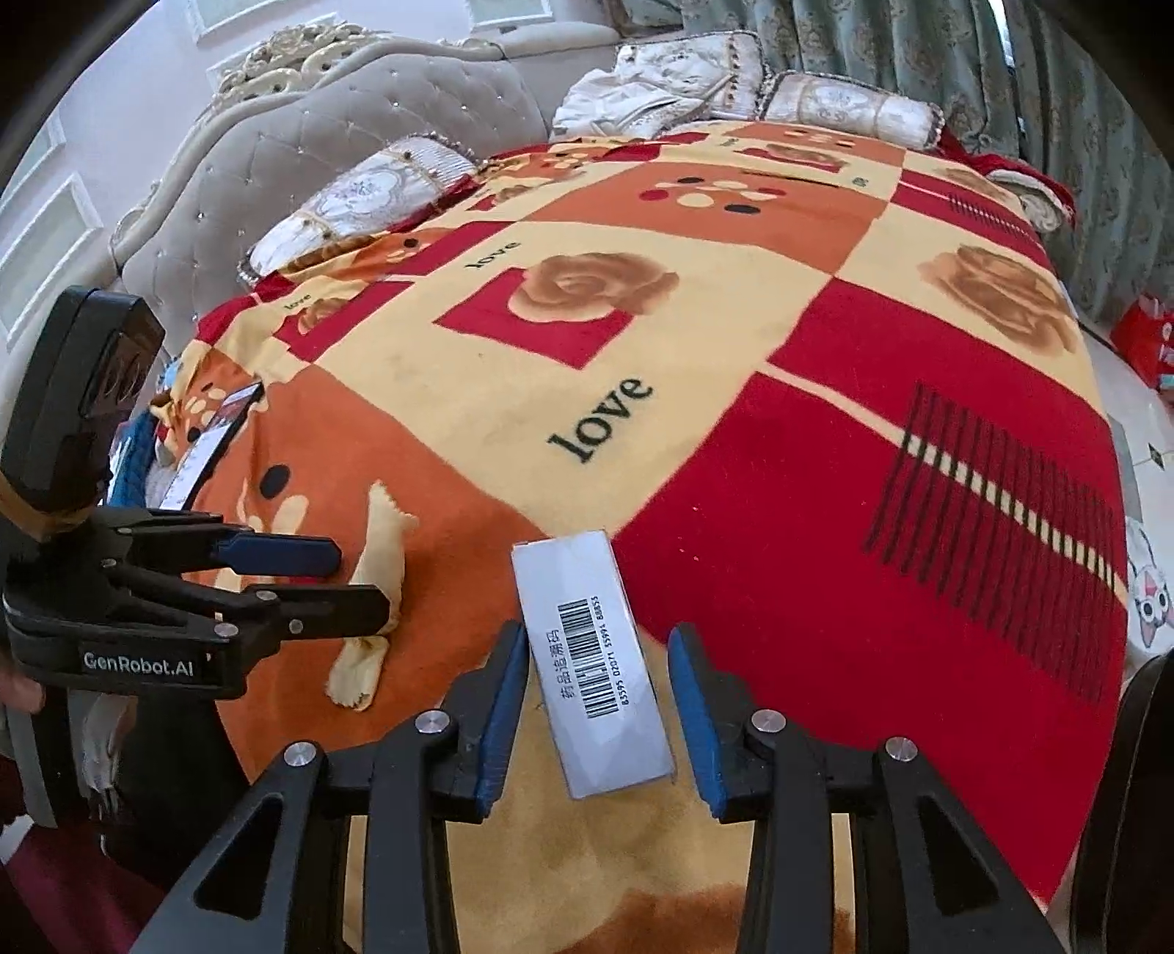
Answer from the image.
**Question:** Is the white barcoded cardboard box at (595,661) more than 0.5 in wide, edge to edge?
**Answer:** yep

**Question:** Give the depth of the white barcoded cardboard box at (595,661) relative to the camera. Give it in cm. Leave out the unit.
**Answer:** 10

